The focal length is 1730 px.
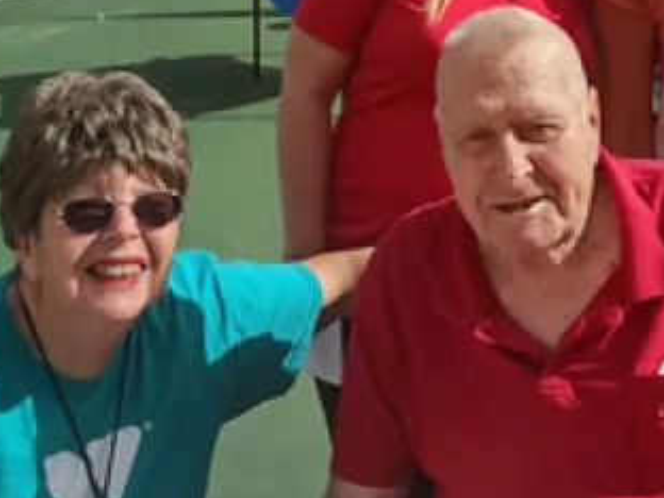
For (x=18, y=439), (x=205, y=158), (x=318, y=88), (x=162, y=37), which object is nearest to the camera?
(x=18, y=439)

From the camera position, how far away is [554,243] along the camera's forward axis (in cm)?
242

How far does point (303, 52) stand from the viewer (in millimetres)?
3031

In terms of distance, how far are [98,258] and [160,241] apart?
99 millimetres

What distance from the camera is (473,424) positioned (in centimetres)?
244

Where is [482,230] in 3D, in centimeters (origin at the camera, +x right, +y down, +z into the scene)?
(21, -3, 243)

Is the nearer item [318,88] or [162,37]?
[318,88]

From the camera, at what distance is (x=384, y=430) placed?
2508 mm

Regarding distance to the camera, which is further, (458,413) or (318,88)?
(318,88)

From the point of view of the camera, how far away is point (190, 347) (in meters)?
2.54

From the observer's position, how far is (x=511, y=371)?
241cm

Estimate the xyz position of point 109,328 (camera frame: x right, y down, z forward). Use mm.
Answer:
(-301, 108, 2375)

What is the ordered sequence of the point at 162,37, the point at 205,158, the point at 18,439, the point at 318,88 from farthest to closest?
the point at 162,37 → the point at 205,158 → the point at 318,88 → the point at 18,439

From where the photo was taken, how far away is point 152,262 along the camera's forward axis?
7.85ft

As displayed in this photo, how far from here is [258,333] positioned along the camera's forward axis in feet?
8.64

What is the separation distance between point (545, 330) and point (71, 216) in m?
0.68

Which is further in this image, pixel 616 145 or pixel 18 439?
pixel 616 145

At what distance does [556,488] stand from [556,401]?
0.12 meters

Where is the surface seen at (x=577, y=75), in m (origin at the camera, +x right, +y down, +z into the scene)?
(0.34, -0.24, 2.38)

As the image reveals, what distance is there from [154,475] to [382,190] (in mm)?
760

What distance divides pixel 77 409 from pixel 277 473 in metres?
2.34

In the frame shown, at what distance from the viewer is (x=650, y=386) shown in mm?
2371

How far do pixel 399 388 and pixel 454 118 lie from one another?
40 centimetres
